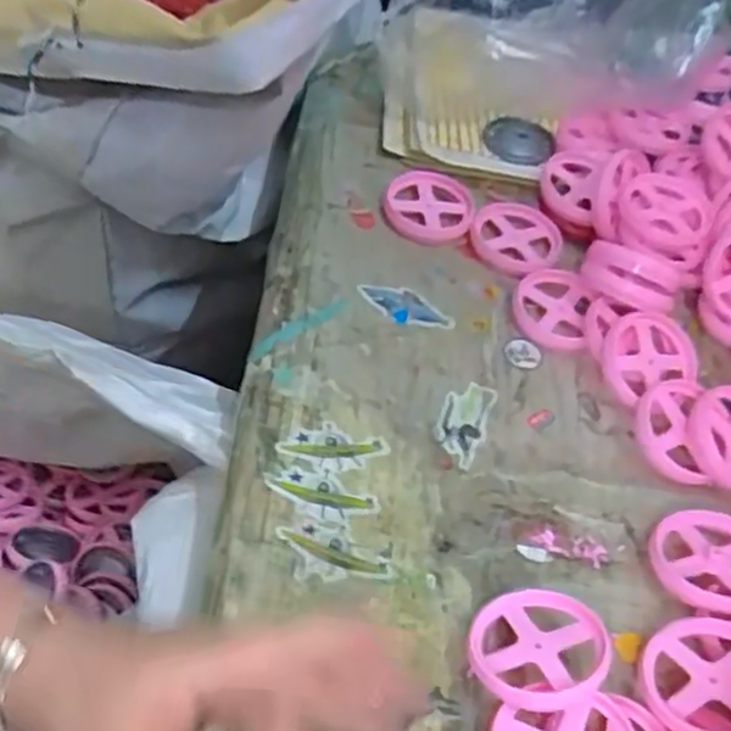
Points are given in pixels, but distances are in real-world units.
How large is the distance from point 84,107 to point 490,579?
1.288 feet

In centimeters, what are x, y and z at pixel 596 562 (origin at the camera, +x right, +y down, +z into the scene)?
(12.5, 11.0, 41.5)

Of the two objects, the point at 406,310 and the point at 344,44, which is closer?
the point at 406,310

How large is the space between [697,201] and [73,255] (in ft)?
1.55

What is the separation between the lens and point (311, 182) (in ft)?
2.00

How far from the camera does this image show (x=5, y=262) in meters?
0.67

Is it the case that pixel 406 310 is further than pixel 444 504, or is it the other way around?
pixel 406 310

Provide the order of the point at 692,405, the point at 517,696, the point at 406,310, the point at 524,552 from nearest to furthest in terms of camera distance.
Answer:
the point at 517,696, the point at 524,552, the point at 692,405, the point at 406,310

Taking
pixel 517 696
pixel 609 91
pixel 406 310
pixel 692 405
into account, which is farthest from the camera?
pixel 609 91

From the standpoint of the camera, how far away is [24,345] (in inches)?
18.80

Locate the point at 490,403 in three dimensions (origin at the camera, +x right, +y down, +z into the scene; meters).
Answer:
(0.076, 0.028, 0.485)

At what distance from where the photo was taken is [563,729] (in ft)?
1.09

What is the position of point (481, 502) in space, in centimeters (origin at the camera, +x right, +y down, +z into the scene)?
(6.4, 7.9, 42.7)

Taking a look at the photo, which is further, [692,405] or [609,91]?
[609,91]

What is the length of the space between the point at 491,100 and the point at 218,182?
0.899 feet

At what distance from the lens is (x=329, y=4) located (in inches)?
15.64

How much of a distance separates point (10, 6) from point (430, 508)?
36.0 cm

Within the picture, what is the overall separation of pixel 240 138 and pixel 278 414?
0.582ft

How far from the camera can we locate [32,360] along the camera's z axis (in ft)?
1.57

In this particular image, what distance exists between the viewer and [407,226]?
58.0 centimetres

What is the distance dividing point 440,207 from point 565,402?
7.27 inches

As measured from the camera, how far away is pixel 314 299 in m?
0.52

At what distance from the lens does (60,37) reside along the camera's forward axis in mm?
420
